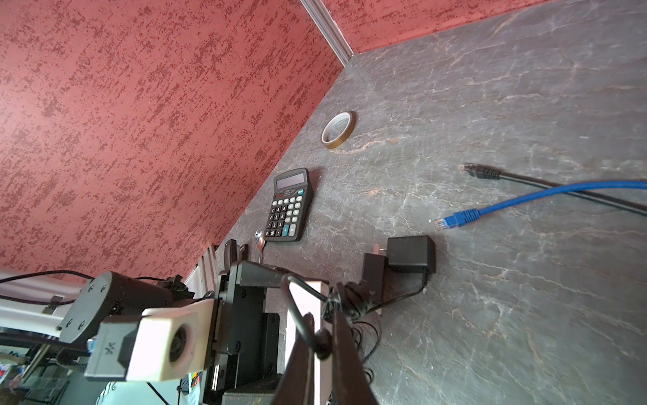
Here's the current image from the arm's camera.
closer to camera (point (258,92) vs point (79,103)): point (79,103)
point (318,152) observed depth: 56.3 cm
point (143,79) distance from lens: 53.9 cm
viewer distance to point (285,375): 6.4 cm
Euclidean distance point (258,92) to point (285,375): 71.6 cm
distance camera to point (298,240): 44.0 cm
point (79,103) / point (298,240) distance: 56.1 cm
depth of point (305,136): 65.8 cm
